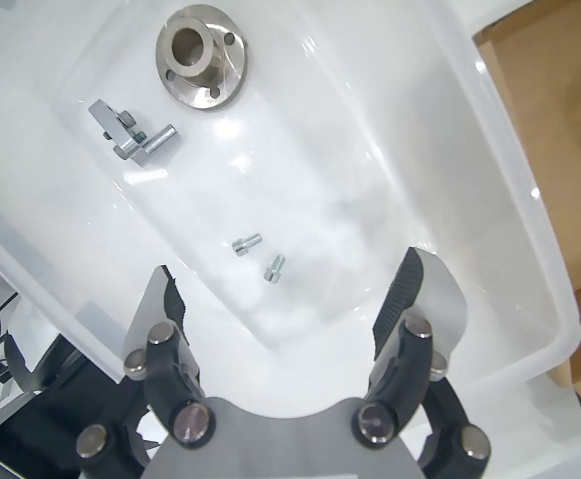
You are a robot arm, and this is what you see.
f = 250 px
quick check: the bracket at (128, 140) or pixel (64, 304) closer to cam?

the bracket at (128, 140)

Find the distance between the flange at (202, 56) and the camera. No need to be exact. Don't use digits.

fourteen centimetres

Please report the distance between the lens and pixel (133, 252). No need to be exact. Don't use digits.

twenty-one centimetres

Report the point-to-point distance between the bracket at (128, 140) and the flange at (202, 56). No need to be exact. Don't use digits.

seven centimetres

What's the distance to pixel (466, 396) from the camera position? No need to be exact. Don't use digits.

twenty-four centimetres

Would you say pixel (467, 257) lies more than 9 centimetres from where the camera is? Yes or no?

yes

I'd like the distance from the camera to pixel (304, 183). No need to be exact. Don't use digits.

eighteen centimetres

